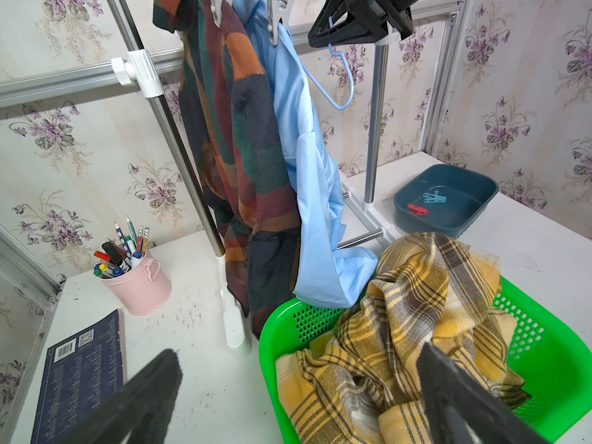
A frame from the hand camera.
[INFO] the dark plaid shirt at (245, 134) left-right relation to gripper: left
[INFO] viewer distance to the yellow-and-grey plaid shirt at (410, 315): 0.326 m
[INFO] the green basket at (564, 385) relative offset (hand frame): right by 0.313 m, down by 0.209 m and forward by 0.117 m
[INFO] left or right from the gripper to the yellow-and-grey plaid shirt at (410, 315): right
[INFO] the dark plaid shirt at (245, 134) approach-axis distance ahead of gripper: 0.173 m
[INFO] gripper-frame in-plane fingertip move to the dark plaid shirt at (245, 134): left by 0.050 m and up by 0.050 m
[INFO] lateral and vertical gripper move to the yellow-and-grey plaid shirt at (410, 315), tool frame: right by 0.144 m and down by 0.165 m
